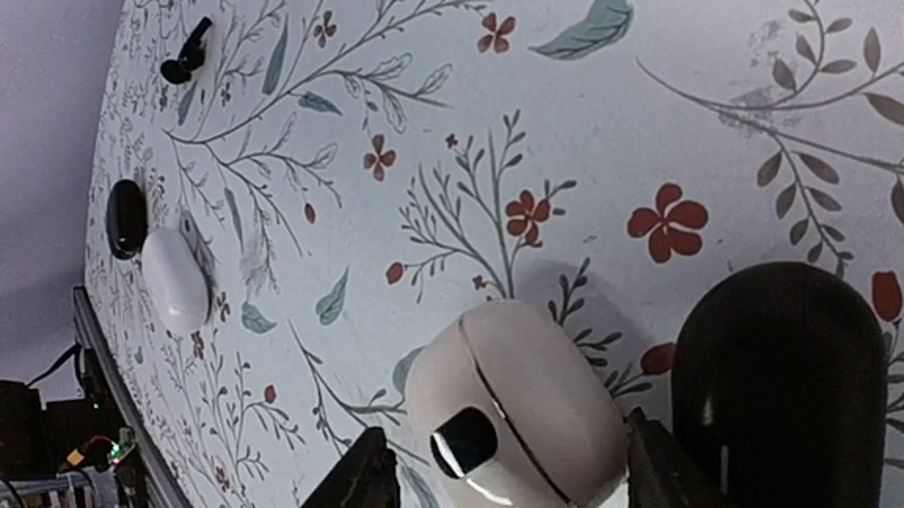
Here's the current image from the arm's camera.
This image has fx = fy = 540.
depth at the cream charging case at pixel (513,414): 0.099m
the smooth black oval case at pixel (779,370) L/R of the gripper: right
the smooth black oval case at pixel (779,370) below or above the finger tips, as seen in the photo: above
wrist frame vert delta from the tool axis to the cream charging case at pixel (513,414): up by 0.002m
